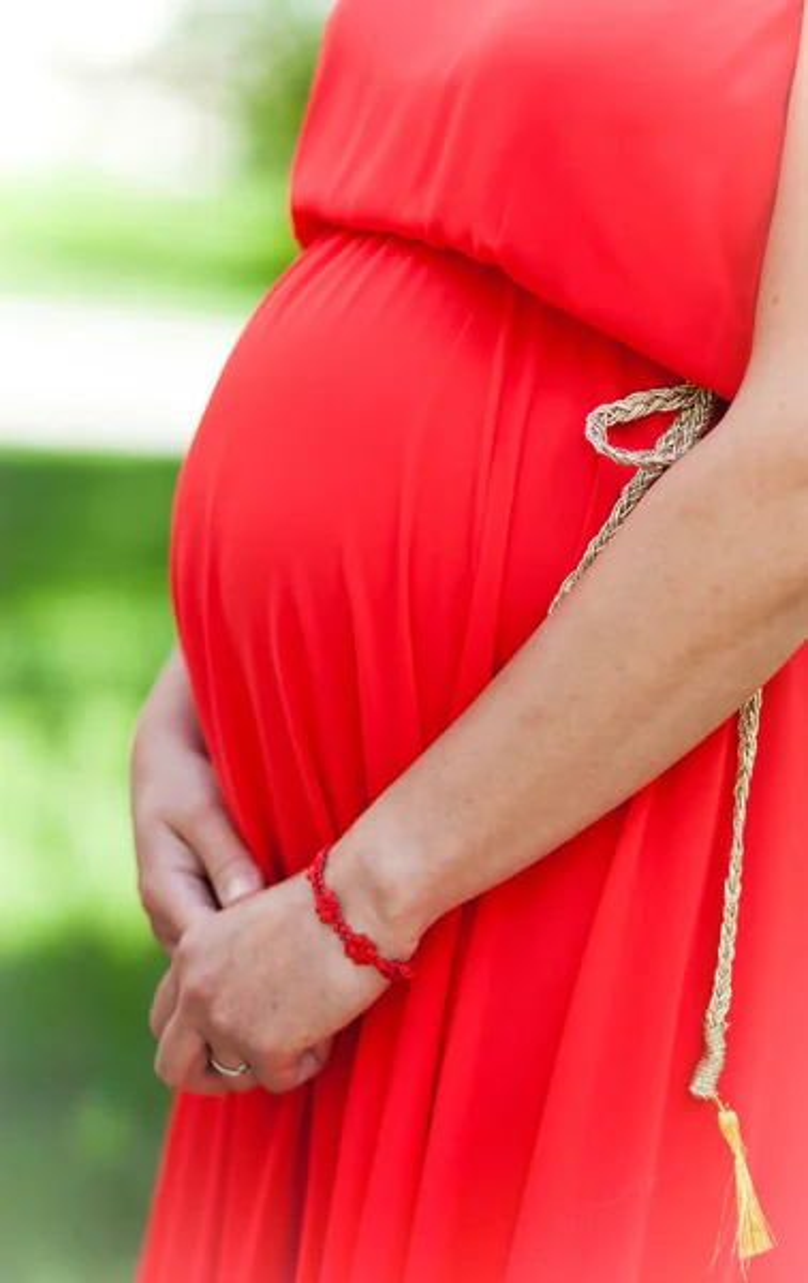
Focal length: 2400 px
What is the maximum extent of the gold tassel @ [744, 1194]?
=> 0.06m
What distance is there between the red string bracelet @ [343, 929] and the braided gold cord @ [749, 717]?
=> 0.19m
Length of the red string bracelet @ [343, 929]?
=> 0.06m
